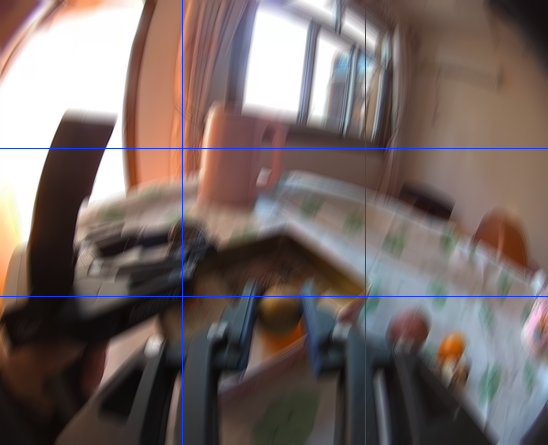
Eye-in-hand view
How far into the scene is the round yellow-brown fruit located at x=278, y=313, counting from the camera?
Depth: 10.4 centimetres.

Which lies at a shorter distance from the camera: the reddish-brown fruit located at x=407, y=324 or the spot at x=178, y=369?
The spot at x=178, y=369 is nearer.

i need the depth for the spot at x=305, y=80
Estimated at 119.3 centimetres.

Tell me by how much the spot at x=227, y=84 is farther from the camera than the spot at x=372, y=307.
By about 66.4 centimetres.

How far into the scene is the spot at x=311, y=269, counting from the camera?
Estimated at 27.7 centimetres.

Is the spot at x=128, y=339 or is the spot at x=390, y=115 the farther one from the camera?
Probably the spot at x=390, y=115.

